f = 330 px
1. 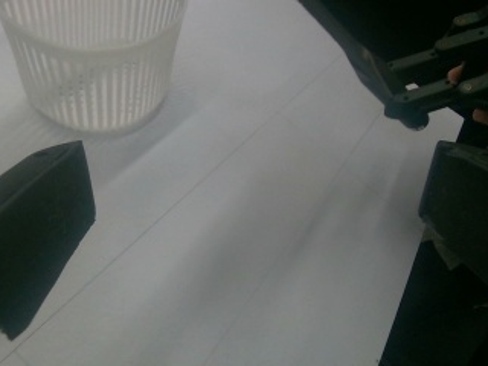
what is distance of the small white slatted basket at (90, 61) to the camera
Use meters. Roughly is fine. About 0.20 m from the camera.
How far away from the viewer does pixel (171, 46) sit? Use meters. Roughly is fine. About 0.26 m.
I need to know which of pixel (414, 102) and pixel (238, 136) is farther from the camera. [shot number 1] Pixel (238, 136) lies farther out.
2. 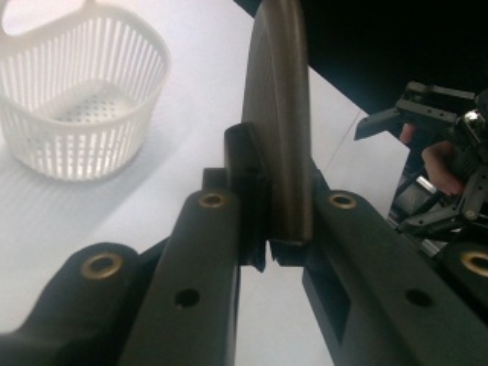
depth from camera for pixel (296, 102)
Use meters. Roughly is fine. 0.08 m or so.
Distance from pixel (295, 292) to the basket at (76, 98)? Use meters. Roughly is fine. I get 0.29 m.
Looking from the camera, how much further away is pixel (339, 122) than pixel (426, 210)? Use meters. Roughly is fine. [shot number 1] Close to 0.31 m.
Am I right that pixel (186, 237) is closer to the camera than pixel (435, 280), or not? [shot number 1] yes
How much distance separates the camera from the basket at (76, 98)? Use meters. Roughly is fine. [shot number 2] Maybe 0.32 m.
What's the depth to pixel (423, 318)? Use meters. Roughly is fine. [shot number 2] Depth: 0.05 m.
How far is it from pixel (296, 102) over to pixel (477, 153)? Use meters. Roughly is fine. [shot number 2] About 0.25 m, straight-line.
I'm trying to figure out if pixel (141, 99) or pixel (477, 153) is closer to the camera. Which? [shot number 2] Pixel (477, 153) is closer to the camera.
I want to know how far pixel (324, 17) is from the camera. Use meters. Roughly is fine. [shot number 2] 0.56 m, roughly.
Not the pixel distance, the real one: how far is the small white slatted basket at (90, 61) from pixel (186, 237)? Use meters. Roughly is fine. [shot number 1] Just about 0.14 m.
